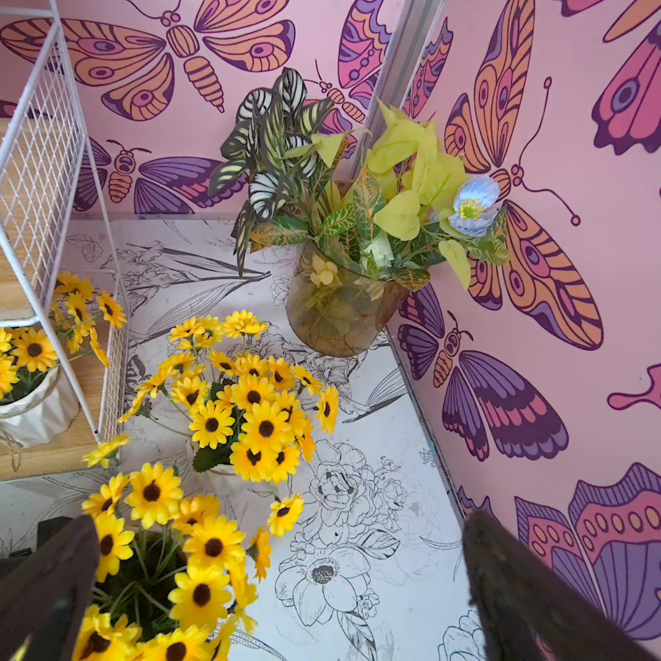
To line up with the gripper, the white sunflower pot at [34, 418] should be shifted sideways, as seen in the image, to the right.
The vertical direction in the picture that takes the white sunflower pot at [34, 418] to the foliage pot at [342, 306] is up.
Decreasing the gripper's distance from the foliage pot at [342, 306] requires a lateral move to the right.
